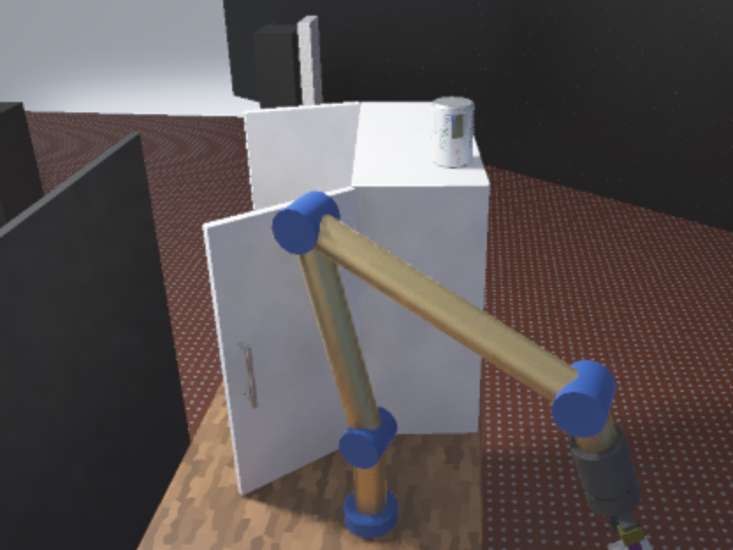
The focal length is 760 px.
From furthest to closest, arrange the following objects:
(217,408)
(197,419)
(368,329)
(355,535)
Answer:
(197,419) → (217,408) → (368,329) → (355,535)

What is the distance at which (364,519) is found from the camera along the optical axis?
1.264m

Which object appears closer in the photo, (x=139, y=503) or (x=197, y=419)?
(x=139, y=503)

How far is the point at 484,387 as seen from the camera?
2.881 meters

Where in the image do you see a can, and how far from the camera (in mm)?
(452, 132), 1302 mm

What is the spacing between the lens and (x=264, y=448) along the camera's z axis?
136.0cm

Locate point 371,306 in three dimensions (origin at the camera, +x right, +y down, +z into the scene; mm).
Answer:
(10, 57, 1371)

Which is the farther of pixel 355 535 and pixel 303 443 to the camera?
pixel 303 443

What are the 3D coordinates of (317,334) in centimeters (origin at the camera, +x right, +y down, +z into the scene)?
(-8.4, 10.3, 133.1)

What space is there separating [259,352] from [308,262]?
24.9 centimetres

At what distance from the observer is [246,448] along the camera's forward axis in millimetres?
1337

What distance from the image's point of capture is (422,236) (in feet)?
4.280

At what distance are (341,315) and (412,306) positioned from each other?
14.1 centimetres

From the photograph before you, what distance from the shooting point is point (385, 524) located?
4.149 ft

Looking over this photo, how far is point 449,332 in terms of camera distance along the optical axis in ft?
3.321

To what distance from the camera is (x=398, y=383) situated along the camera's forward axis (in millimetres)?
1448

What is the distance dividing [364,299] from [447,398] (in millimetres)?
266

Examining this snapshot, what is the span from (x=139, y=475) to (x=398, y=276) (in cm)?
125.2
